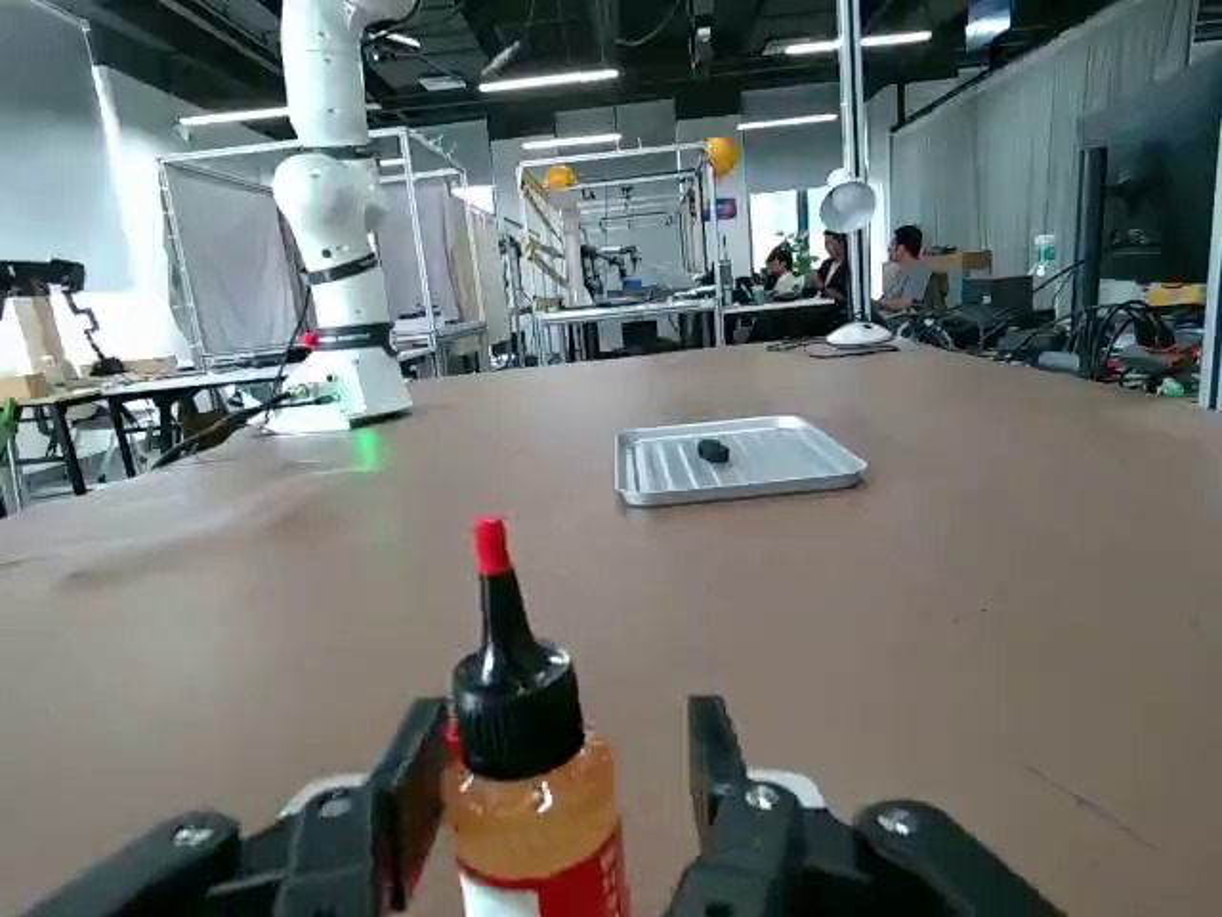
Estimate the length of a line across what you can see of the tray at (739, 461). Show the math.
Actual span: about 20.1 cm
Opposite edges: (616, 470), (848, 449)
Span in the image = sqrt((848 - 616)^2 + (470 - 449)^2) = 233 px
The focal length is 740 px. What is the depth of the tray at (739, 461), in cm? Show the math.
Depth = focal length * actual span / span in the image = 740 * 20.1 / 233 = 63.8 cm
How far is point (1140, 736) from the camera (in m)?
0.251
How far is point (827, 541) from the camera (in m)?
0.460
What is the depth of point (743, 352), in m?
1.650
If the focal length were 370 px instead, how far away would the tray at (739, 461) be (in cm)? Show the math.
Depth = focal length * actual span / span in the image = 370 * 20.1 / 233 = 31.9 cm
